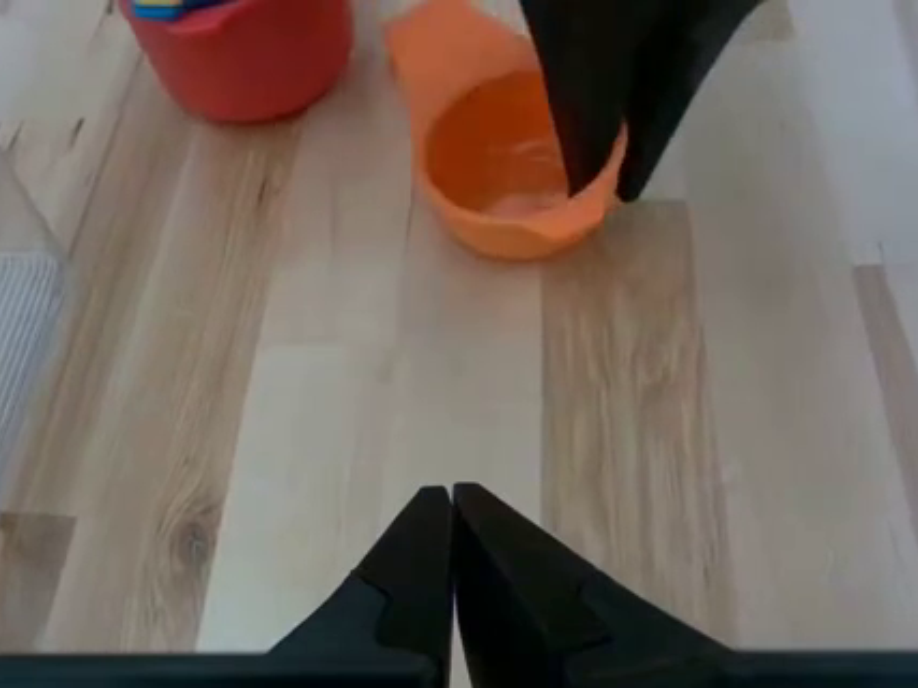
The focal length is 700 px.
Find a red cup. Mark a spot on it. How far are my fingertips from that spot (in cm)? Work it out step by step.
Where the fingertips would meet: at (447, 516), depth ≈ 11.0 cm
Red cup: at (239, 44), depth ≈ 21.9 cm
Ahead = object depth - fingertip depth = 21.9 - 11.0 = 10.9 cm
Right of the fingertips ≈ -5.5 cm
Down from the fingertips ≈ -13.0 cm
Distance = √(ahead² + right² + down²) = √(10.9² + (-5.5)² + (-13.0)²) = 17.8 cm
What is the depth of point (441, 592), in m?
0.07
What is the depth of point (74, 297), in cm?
23.4
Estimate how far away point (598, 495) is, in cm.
18.0
